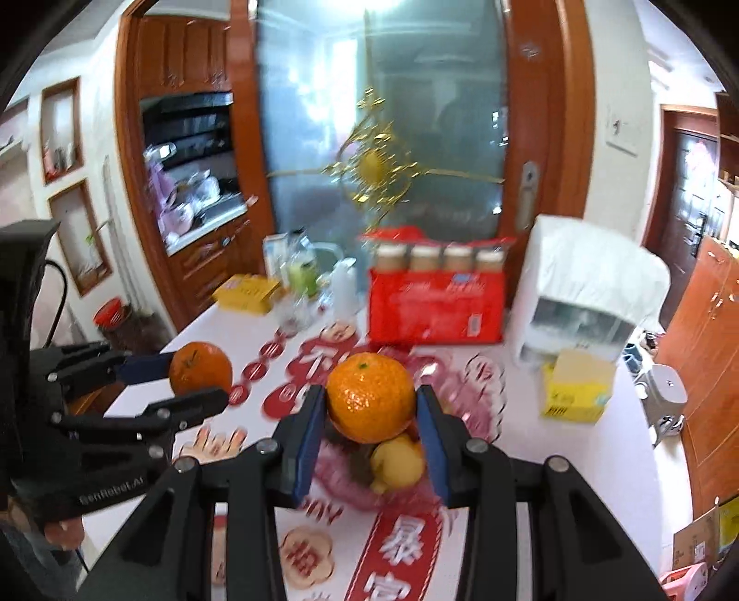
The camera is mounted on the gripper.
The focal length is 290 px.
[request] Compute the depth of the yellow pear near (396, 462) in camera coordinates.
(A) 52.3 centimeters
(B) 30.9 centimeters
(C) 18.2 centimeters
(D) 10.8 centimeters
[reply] B
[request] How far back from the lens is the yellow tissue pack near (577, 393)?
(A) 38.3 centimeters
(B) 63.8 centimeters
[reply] A
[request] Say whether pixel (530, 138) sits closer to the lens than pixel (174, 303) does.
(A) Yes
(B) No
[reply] A
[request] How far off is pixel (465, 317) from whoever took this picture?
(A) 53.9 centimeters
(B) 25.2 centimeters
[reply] A
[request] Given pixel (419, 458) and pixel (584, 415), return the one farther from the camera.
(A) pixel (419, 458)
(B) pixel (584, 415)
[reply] B
